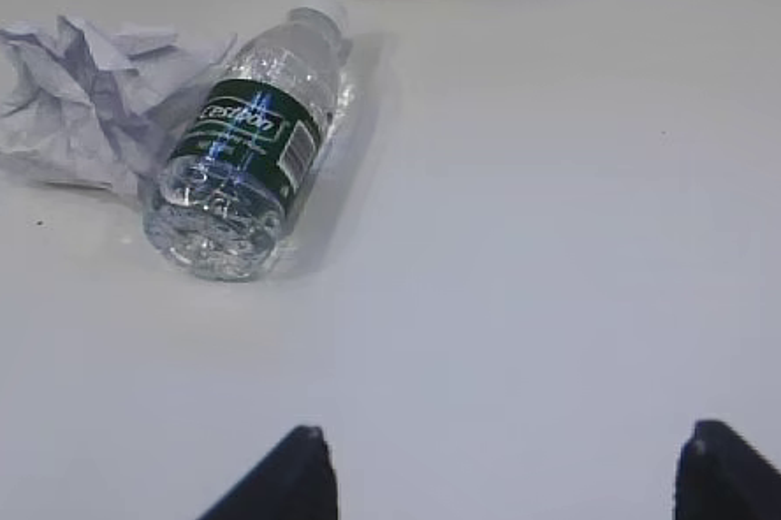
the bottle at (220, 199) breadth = 5.6 centimetres
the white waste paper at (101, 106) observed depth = 40.3 centimetres
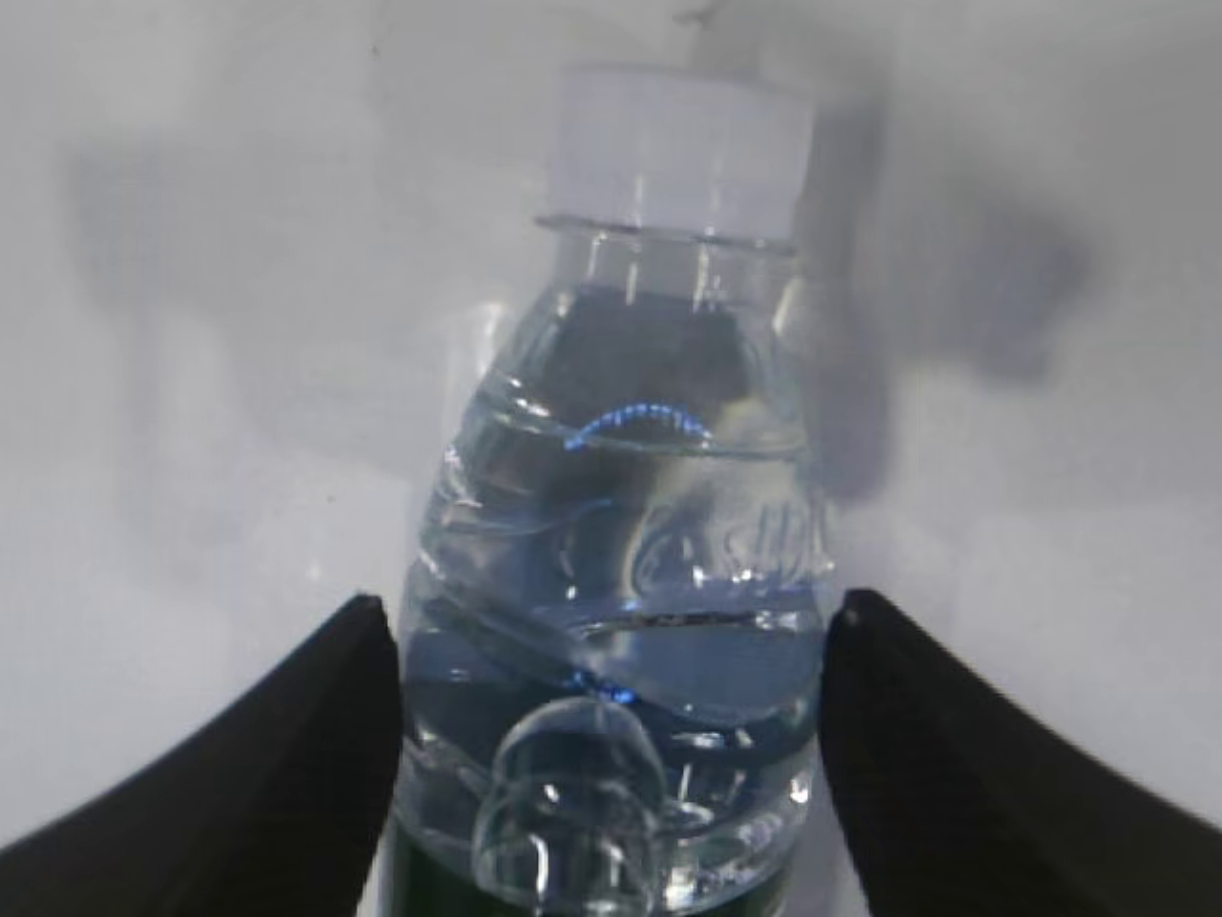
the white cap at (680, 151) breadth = 2.3 centimetres
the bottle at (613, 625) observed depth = 12.0 centimetres
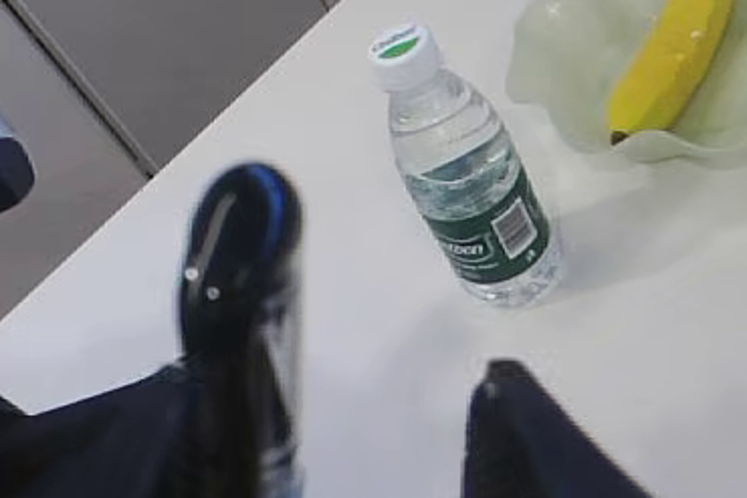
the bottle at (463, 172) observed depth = 49.7 centimetres
